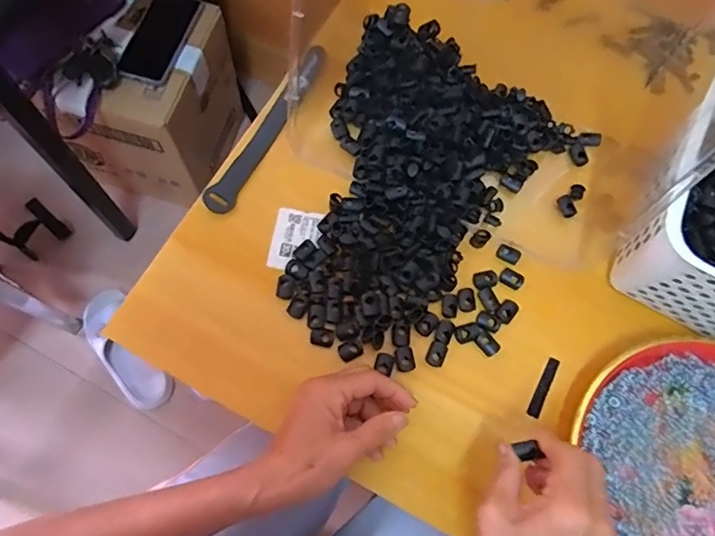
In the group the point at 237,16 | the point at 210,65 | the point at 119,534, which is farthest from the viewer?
the point at 237,16

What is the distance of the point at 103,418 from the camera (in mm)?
896

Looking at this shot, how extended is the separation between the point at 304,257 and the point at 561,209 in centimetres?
24.5

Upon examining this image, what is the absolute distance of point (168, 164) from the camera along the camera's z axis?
0.875 meters

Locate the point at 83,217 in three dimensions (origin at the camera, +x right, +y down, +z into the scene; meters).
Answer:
(-0.549, -0.101, 1.019)

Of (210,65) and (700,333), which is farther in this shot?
(210,65)

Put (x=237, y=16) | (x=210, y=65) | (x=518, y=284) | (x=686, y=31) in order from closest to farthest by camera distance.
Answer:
(x=518, y=284) → (x=686, y=31) → (x=210, y=65) → (x=237, y=16)

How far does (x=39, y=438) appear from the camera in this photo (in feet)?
2.877

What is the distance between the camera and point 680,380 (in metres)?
0.441

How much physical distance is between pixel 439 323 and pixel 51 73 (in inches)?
27.58

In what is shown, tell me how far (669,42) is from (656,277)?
0.991ft

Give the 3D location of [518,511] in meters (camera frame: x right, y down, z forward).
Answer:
(0.099, 0.150, 0.321)

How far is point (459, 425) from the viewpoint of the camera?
1.395ft

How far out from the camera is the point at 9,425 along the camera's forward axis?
865 mm

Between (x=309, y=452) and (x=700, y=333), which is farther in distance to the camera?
(x=700, y=333)

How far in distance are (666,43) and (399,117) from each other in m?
0.315

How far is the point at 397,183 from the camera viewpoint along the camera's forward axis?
0.471 metres

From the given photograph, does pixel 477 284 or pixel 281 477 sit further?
pixel 477 284

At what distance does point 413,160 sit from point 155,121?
0.460m

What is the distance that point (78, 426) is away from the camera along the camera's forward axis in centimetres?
89.0

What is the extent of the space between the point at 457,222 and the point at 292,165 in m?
0.161

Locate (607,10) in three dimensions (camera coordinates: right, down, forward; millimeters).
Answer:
(278, -288, 586)

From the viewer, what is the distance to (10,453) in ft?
2.848
